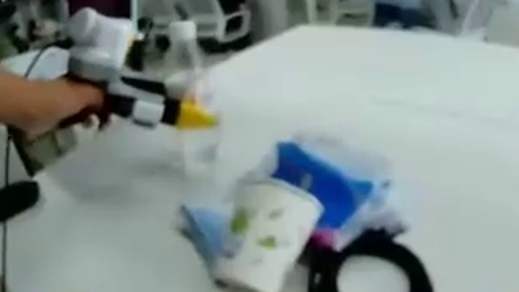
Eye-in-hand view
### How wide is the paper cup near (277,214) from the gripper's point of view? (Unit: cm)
5.6

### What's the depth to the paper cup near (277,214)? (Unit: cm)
24.8

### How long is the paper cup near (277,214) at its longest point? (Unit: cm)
8.1

